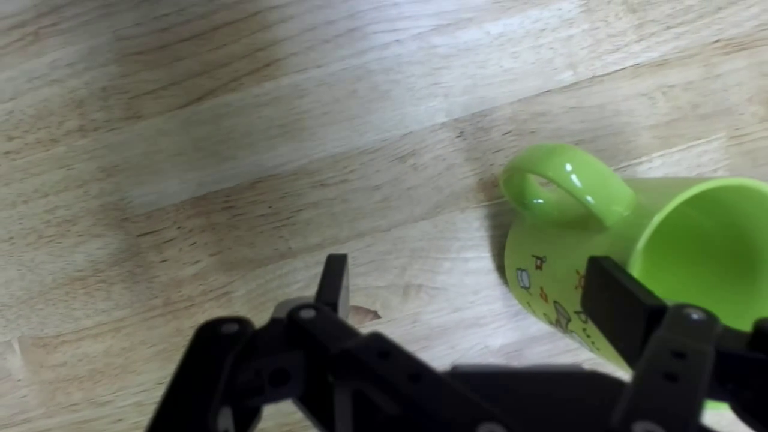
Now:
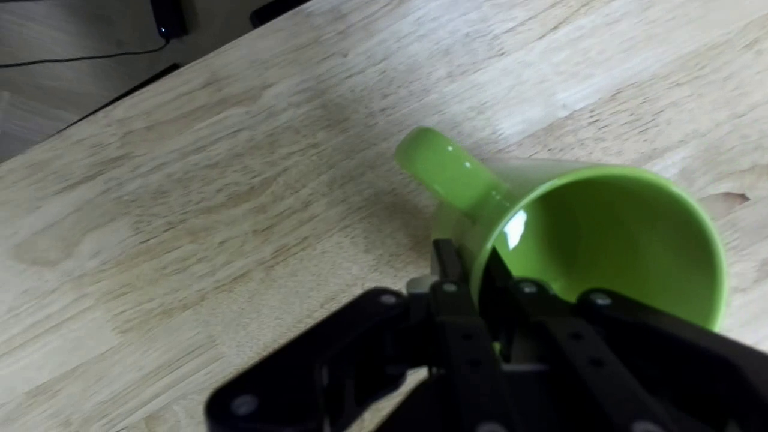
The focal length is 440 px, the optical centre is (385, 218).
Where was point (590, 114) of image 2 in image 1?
[226, 199]
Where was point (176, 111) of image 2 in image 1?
out of view
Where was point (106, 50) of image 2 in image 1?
out of view
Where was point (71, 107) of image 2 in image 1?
out of view
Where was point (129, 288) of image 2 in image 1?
out of view
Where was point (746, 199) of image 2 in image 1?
[377, 316]
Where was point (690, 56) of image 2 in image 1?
[339, 158]
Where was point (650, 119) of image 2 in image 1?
[288, 215]
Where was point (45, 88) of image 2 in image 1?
out of view
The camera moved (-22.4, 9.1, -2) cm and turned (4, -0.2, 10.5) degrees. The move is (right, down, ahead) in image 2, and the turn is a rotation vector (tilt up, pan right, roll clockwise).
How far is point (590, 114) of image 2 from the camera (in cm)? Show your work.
Match in image 1: (226, 199)
Lens distortion: small
Without the rotation = (226, 199) rotated by (-4, 0.2, -10.5) degrees = (229, 259)
Parallax in x = 229 - 590 = -361 px
Pixels from centre = 229 - 385 = -156 px
Depth = (focal length × move right - pixels from centre × move ahead) / parallax = (440 × (-22.4) - (-156) × (-2)) / (-361) = (-9856 - 312) / (-361) = -10168 / (-361) = 28.2 cm
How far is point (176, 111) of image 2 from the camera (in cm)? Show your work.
Match in image 1: out of view, so can't triangulate
Depth ≈ 28.3 cm
